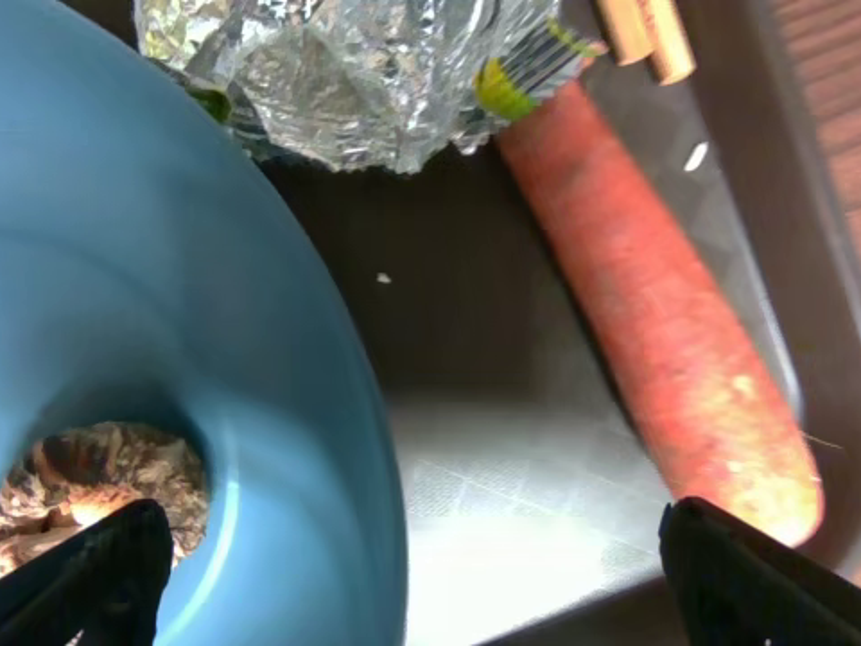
**Question:** Suppose the gripper grabbed at its current spot and missed the carrot at (720, 431); from the camera's view, was the miss to the left or right of the carrot at (720, 431)?
**Answer:** left

**Question:** Would a small pan to the right move the carrot at (720, 431) closer to the edge of the picture?
**Answer:** no

**Question:** Relative to the light-blue bowl at (85, 280), is the camera's pointing error a leftward one?
**Answer:** no

